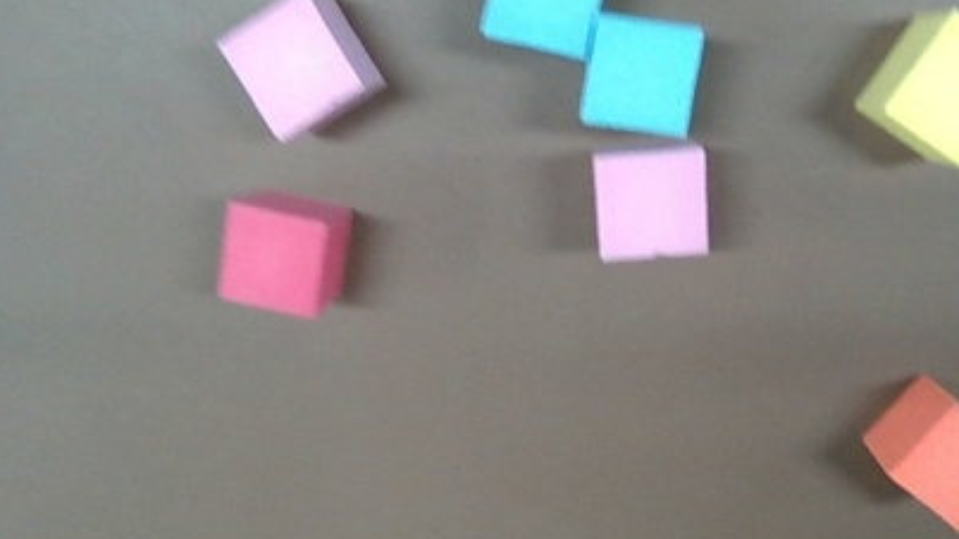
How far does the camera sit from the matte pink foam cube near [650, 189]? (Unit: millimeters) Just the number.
525
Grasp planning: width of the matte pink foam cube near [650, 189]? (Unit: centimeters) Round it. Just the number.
6
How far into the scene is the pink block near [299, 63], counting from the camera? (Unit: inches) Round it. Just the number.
20
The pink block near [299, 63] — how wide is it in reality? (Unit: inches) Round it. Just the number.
3
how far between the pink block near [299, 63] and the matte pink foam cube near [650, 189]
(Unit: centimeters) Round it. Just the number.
21
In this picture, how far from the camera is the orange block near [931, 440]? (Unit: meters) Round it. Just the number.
0.55
